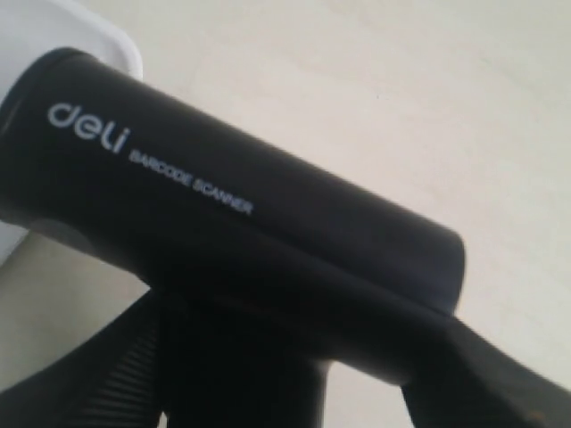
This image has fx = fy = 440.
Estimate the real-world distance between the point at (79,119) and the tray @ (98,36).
0.130 m
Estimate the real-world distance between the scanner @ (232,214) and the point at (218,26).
0.157 m
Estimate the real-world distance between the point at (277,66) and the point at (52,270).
0.136 m
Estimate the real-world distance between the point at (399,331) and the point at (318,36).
0.175 m
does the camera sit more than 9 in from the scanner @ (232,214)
No
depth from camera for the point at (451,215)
0.215 m
